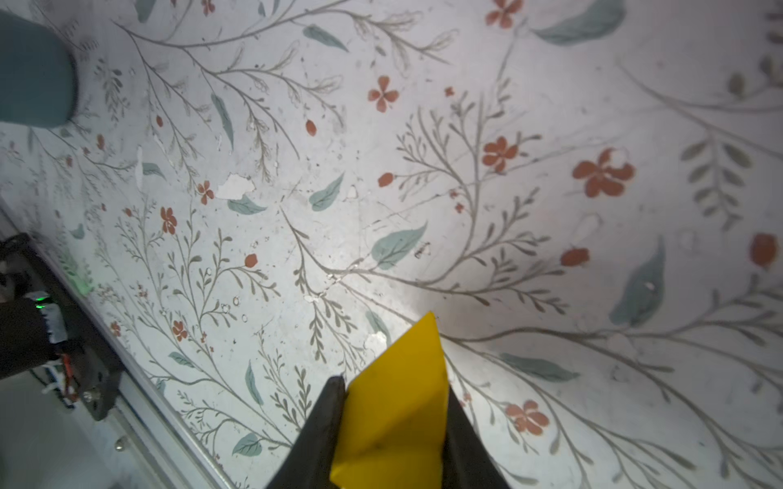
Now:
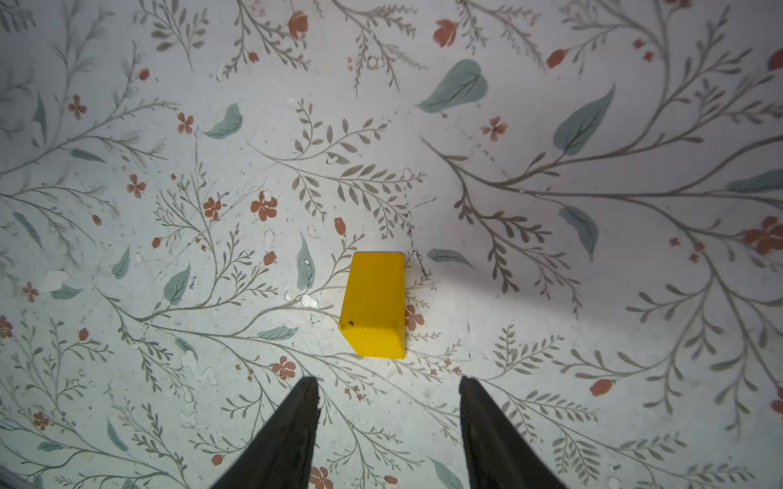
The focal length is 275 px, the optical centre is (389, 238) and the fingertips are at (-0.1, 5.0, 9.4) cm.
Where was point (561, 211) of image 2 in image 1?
out of view
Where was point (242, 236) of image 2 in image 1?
[537, 209]
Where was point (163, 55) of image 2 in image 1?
out of view
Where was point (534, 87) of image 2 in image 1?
out of view
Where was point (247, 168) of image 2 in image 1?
[597, 104]
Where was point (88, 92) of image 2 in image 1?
out of view
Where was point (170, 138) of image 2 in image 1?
[466, 31]
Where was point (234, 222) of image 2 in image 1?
[531, 185]
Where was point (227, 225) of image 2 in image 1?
[516, 186]
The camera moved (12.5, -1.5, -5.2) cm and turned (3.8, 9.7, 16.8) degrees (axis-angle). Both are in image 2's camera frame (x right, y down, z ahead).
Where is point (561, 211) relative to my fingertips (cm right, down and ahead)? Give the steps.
Same point in image 1: out of view, so can't triangulate
Estimated depth ≈ 13.4 cm
Right of the camera = (x - centre x) * depth / focal length = (561 - 389) * 13.4 / 275 = 8.4 cm
Down from the camera = (y - centre y) * depth / focal length = (211 - 238) * 13.4 / 275 = -1.3 cm
Offset = (right, down, depth) - fingertips = (8.4, -1.3, 13.4) - (-0.1, 5.0, 9.4) = (8.5, -6.3, 4.0) cm
If I closed now, would that point be between the fingertips? no
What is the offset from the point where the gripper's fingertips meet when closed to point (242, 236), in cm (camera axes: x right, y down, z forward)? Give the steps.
Same point in image 1: (537, 209)
Lens distortion: small
Without the rotation = (537, 209) rotated by (-3.8, -9.7, -16.8) degrees = (470, 197)
Parallax in x = 470 - 242 = 228 px
Pixels from centre = 470 - 389 = 81 px
Depth = (focal length * move right - pixels from centre * move ahead) / parallax = (275 * 12.5 - 81 * (-5.2)) / 228 = (3437.5 - (-421.2)) / 228 = 3858.7 / 228 = 16.9 cm
Right of the camera = (x - centre x) * depth / focal length = (242 - 389) * 16.9 / 275 = -9.0 cm
Down from the camera = (y - centre y) * depth / focal length = (236 - 238) * 16.9 / 275 = -0.1 cm
Offset = (right, down, depth) - fingertips = (-9.0, -0.1, 16.9) - (-0.1, 5.0, 9.4) = (-8.9, -5.1, 7.5) cm
If I closed now, would that point be between the fingertips? no
